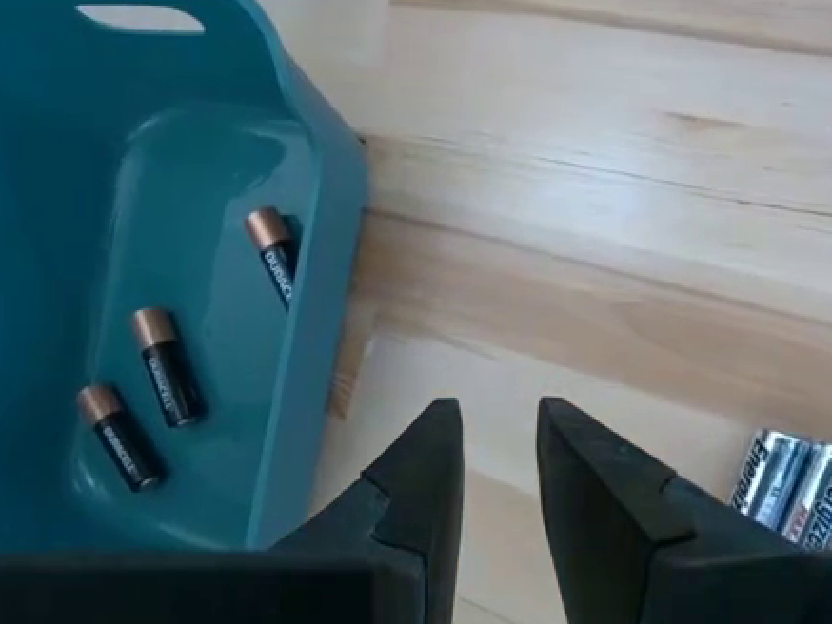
If this photo were printed on thin paper and held up to a light, would the dark copper-ended battery at (164, 356) look to the right or left of the silvery battery at (777, 453) when seen from the front? Format: JSON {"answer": "left"}
Which is horizontally closer to the right edge of the image, the silvery battery at (777, 453) or the dark copper-ended battery at (164, 356)? Format: JSON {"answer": "the silvery battery"}
Using a depth slice that isolates whichever of the silvery battery at (777, 453) and the copper-tipped battery at (105, 411) is nearer, would the slice contain the copper-tipped battery at (105, 411)? Format: JSON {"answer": "no"}
First claim: the copper-tipped battery at (105, 411) is nearer the camera than the silvery battery at (777, 453). Second claim: the silvery battery at (777, 453) is nearer the camera than the copper-tipped battery at (105, 411). Which is true, the first claim or the second claim? Format: JSON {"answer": "the second claim"}
Suppose the image is cut down the middle and the two halves trade places. Would the copper-tipped battery at (105, 411) then sit in the left-hand half? Format: JSON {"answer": "no"}
Is the gripper's horizontal pixel coordinate smaller or larger than the copper-tipped battery at (105, 411)'s, when x is measured from the right edge of the camera image? Format: JSON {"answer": "smaller"}
